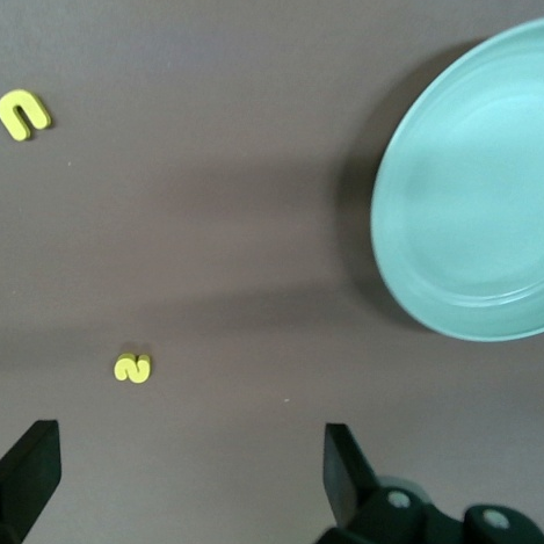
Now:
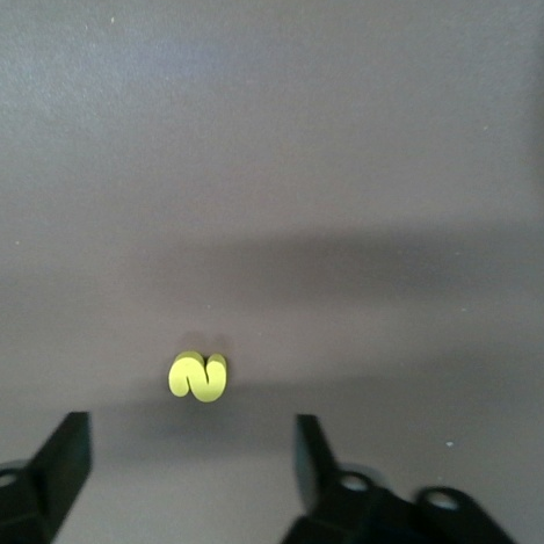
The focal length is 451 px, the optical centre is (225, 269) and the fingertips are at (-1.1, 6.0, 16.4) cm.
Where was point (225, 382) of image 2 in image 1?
[149, 370]
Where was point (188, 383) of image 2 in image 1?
[126, 373]
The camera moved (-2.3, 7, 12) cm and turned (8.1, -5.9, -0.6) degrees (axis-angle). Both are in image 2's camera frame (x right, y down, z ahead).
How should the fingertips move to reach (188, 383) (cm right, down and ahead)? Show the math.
Match in image 1: (126, 373)
Lens distortion: small
With the camera's turn undone = (126, 373) rotated by (-8.1, 5.9, 0.6) degrees = (169, 440)
Parallax in y = 440 - 383 = 57 px
Pixels from centre = 440 - 269 = 171 px
Depth = (focal length × move down - pixels from centre × move ahead) / parallax = (451 × 7 - 171 × 12) / 57 = (3157 - 2052) / 57 = 1105 / 57 = 19.4 cm
Right of the camera = (x - centre x) × depth / focal length = (188 - 225) × 19.4 / 451 = -1.6 cm
Down from the camera = (y - centre y) × depth / focal length = (383 - 269) × 19.4 / 451 = 4.9 cm
Offset = (right, down, depth) - fingertips = (-1.6, 4.9, 19.4) - (-1.1, 6.0, 16.4) = (-0.5, -1.1, 3.0) cm
Between the fingers? no
